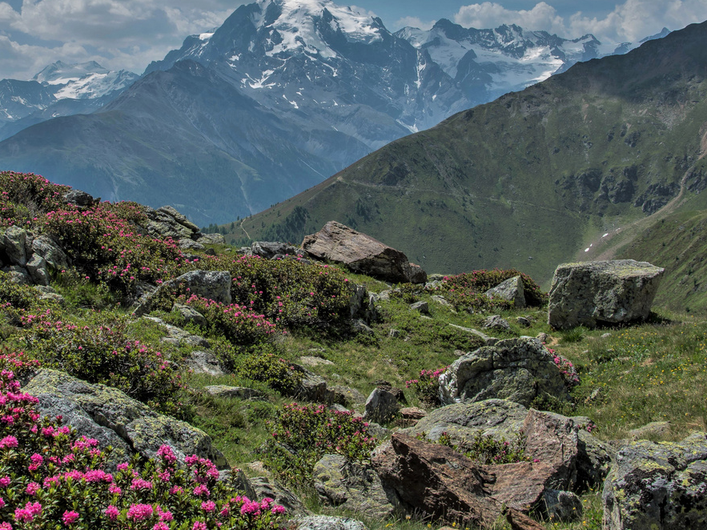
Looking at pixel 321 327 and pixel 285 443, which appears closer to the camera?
pixel 285 443

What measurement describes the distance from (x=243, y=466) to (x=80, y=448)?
5.45 metres

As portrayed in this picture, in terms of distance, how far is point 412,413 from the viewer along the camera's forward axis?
19.3 meters

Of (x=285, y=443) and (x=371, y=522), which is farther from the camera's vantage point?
(x=285, y=443)

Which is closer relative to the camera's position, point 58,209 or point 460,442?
point 460,442

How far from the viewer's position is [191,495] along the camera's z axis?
8243 millimetres

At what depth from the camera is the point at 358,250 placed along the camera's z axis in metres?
44.7

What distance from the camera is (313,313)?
94.0 feet

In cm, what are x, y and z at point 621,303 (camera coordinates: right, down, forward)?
(1275, 176, 2990)

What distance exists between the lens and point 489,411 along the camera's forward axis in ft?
53.4

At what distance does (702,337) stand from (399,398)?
12.1 m

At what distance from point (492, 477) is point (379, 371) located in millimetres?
12398

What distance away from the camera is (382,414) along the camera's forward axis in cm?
1919

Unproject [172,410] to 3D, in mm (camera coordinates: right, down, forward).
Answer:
(-4413, 3492, 14343)

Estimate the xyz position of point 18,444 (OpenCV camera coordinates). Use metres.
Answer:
(-4.35, 2.32, 7.54)

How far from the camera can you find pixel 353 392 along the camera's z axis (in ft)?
71.4

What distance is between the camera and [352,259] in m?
43.8

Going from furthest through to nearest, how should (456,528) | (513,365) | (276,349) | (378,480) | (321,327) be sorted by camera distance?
(321,327) → (276,349) → (513,365) → (378,480) → (456,528)

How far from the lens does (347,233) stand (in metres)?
47.8

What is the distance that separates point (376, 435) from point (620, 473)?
30.7 feet

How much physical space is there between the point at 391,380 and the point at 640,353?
954 cm

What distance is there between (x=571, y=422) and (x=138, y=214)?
29834 mm

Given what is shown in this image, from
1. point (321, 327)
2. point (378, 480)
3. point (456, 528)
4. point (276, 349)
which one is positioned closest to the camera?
point (456, 528)
